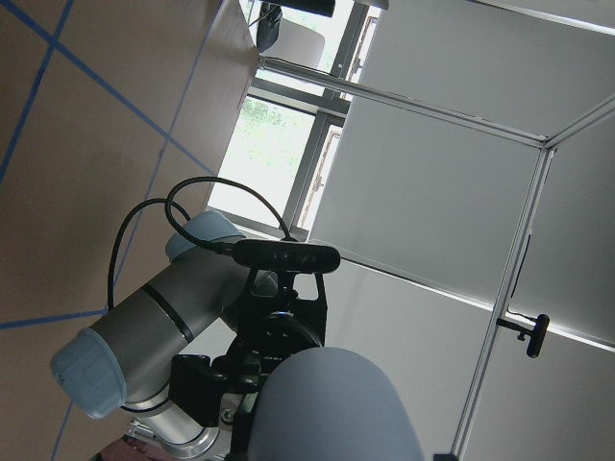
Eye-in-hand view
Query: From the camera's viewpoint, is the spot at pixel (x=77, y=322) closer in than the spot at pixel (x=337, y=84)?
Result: yes
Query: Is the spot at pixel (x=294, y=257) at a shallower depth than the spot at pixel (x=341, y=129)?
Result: yes
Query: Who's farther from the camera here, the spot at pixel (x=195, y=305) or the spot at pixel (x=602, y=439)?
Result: the spot at pixel (x=602, y=439)
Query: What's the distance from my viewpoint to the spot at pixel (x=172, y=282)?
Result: 46.6 cm
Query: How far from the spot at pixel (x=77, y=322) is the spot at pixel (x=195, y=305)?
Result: 52.3 cm
